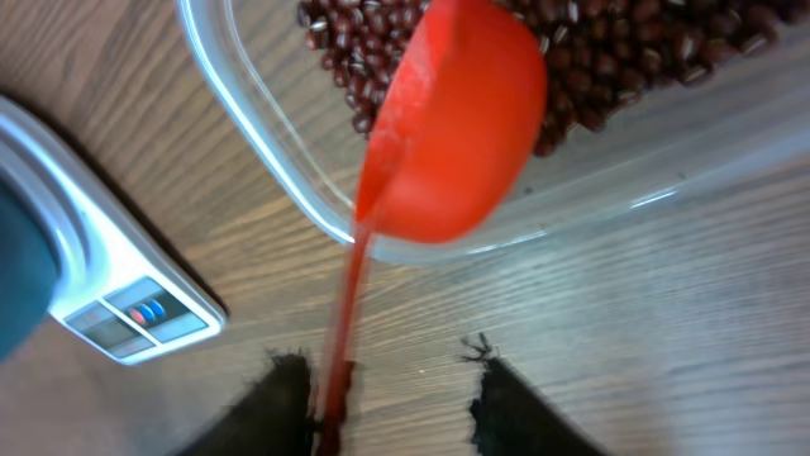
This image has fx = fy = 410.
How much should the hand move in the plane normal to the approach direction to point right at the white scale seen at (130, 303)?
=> Left by 19.3 centimetres and down by 9.9 centimetres.
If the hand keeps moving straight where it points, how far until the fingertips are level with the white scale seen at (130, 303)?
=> 16.7 centimetres.
